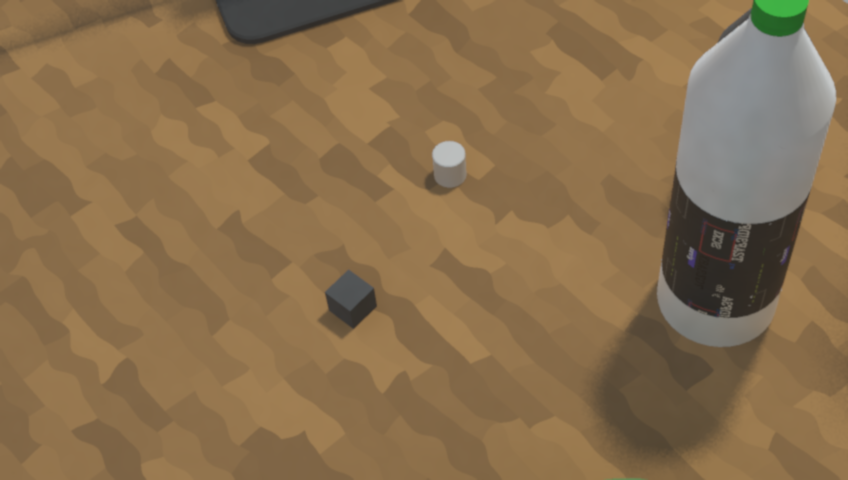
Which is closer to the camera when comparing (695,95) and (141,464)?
(695,95)

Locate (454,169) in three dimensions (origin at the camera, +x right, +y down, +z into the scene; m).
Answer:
(0.024, -0.056, 1.058)

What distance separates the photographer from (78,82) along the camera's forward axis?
1.167 metres

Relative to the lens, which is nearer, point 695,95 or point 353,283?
point 695,95

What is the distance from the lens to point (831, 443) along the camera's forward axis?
930 millimetres

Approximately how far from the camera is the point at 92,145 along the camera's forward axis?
44.31 inches

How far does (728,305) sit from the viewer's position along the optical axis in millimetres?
932

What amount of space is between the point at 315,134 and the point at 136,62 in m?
0.185

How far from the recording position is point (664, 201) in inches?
41.58

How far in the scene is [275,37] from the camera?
3.867ft

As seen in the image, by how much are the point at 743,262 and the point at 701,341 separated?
0.109m

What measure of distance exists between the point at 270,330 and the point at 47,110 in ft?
1.011

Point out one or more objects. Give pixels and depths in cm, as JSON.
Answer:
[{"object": "bottle", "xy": [743, 175], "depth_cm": 81.3}]

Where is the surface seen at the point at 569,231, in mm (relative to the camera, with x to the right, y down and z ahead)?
(113, -7, 1045)

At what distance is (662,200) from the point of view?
41.60 inches

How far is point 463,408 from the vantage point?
0.963m

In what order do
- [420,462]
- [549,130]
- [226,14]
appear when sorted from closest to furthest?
[420,462]
[549,130]
[226,14]
